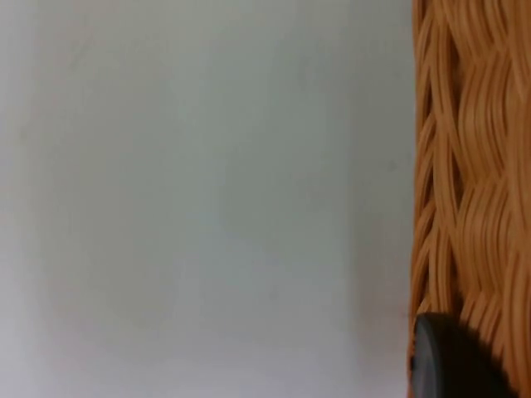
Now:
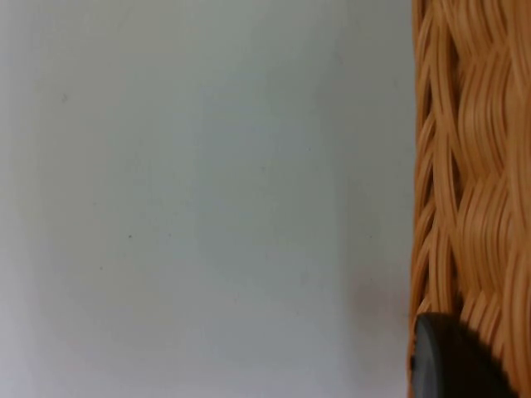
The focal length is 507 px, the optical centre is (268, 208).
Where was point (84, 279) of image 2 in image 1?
[47, 317]
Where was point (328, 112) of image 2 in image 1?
[287, 138]
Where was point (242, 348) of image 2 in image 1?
[208, 375]
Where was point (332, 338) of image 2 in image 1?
[300, 360]
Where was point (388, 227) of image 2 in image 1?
[354, 247]
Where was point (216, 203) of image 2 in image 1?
[176, 235]
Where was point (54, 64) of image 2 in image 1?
[8, 112]
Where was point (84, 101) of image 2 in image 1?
[39, 146]
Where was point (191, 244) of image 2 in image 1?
[152, 277]
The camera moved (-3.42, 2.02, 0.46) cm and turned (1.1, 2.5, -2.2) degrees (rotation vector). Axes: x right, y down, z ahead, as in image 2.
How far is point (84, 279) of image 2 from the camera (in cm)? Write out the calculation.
In image 1: (47, 317)
Lens distortion: small
With the camera's turn undone = (47, 317) rotated by (-1.1, -2.5, 2.2) degrees = (15, 320)
Parallax in x = 15 − 84 = -69 px
Pixels from centre = 15 − 268 = -253 px
Depth = (focal length × move right − pixels from centre × move ahead) ÷ parallax = (507 × (-3.42) − (-253) × 0.46) ÷ (-69) = (-1733.94 − (-116.38)) ÷ (-69) = -1617.56 ÷ (-69) = 23.4 cm
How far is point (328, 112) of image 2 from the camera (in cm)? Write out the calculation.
In image 1: (287, 138)
Lens distortion: small
With the camera's turn undone = (287, 138) rotated by (-1.1, -2.5, 2.2) degrees = (267, 148)
Parallax in x = 267 − 328 = -61 px
Pixels from centre = 267 − 268 = -1 px
Depth = (focal length × move right − pixels from centre × move ahead) ÷ parallax = (507 × (-3.42) − (-1) × 0.46) ÷ (-61) = (-1733.94 − (-0.46)) ÷ (-61) = -1733.48 ÷ (-61) = 28.4 cm
